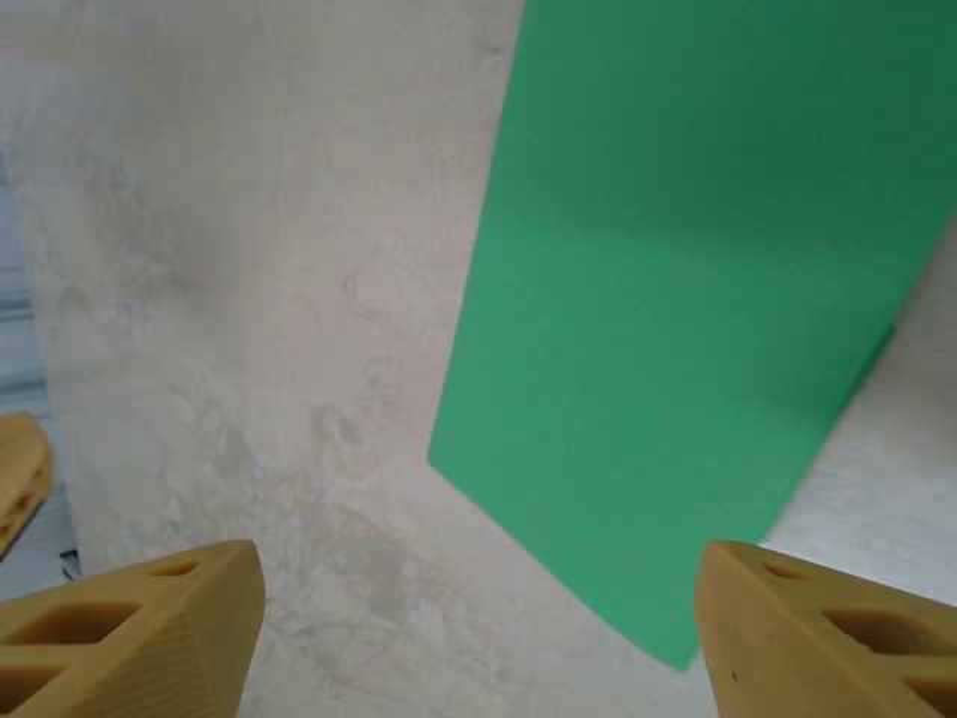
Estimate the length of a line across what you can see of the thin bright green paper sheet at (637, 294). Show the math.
True span ≈ 10.0 cm
Edge pixels: (473, 259), (876, 347)
Span in pixels = √((876 - 473)² + (347 - 259)²) = 412 px
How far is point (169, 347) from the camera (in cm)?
31.9
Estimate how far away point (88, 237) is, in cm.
36.8
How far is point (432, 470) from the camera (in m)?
0.200
